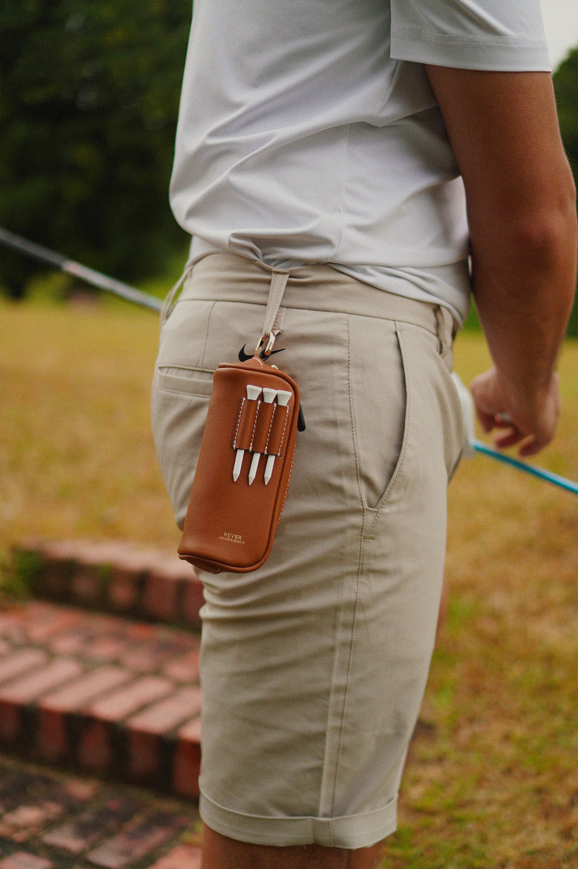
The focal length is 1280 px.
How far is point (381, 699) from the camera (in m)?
1.162
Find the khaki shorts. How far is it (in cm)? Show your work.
Position in the image: (326, 558)
Endpoints: (313, 840), (322, 267)
Span in the image = √((322 − 313)² + (840 − 267)²) = 573 px
Physical span ≈ 52.0 cm
Distance from the camera = focal length × physical span / span in the image = 1280 × 52.0 / 573 = 116.2 cm
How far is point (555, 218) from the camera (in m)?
1.126
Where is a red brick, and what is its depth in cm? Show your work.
Position in the image: (92, 825)
Endpoints: (47, 844), (139, 802)
Span in the image = √((139 − 47)² + (844 − 802)²) = 101 px
Physical span ≈ 14.7 cm
Distance from the camera = focal length × physical span / span in the image = 1280 × 14.7 / 101 = 186.3 cm
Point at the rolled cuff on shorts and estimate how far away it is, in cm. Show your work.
Position in the image: (302, 827)
Endpoints: (203, 820), (393, 830)
Span in the image = √((393 − 203)² + (830 − 820)²) = 190 px
Physical span ≈ 17.6 cm
Distance from the camera = focal length × physical span / span in the image = 1280 × 17.6 / 190 = 118.6 cm
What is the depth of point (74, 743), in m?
2.007
